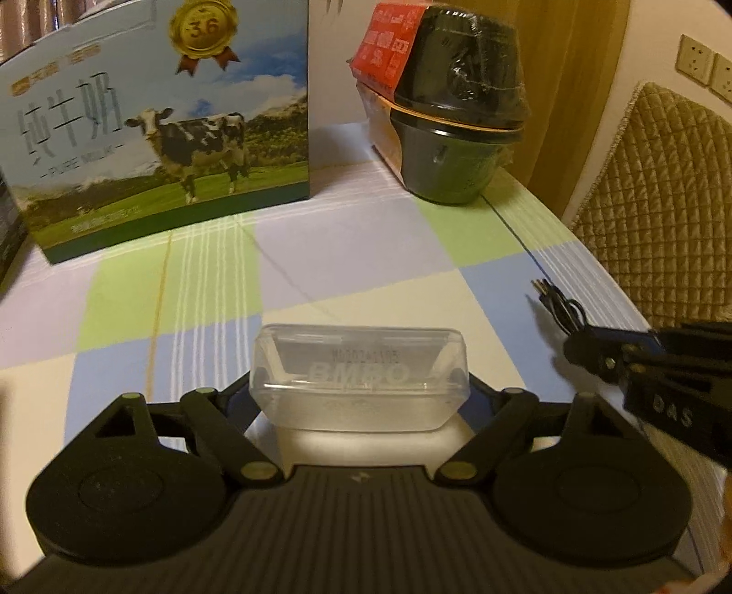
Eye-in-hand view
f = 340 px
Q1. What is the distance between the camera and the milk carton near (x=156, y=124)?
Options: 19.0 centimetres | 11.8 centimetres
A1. 19.0 centimetres

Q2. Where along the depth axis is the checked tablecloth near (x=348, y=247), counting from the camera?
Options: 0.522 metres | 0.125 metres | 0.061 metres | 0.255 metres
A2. 0.255 metres

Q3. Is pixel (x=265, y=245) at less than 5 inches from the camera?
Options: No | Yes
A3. No

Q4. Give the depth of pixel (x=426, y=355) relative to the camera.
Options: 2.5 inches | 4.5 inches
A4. 4.5 inches

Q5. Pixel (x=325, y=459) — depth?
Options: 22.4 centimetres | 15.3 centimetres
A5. 15.3 centimetres

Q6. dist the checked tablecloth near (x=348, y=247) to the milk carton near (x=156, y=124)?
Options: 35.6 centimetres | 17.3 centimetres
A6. 17.3 centimetres

